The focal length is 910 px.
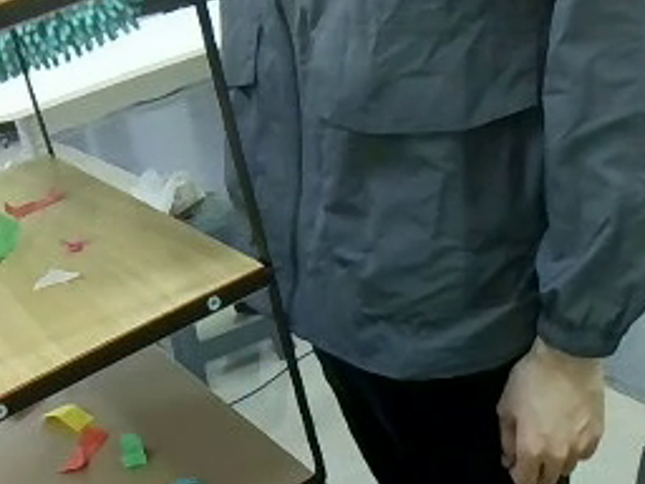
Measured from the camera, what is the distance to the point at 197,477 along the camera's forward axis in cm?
60.6

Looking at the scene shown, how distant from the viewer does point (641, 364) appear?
1.975m

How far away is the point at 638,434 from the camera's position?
1.705m

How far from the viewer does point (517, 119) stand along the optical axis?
61.3 cm

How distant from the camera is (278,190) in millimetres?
763

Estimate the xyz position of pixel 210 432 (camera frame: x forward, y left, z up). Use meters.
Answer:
(0.654, 0.083, -0.138)

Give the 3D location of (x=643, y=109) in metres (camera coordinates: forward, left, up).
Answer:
(0.529, -0.194, 0.084)

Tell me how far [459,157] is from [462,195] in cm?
2.7

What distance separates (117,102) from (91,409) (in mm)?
1273

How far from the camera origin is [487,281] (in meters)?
0.656

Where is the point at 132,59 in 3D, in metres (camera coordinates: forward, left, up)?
(2.021, 0.431, 0.421)

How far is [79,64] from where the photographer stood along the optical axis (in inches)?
83.80

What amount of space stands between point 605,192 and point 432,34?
0.150 metres

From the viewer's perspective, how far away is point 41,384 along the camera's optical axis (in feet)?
1.461

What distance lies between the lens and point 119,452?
65.4 cm

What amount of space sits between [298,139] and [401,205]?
4.55 inches
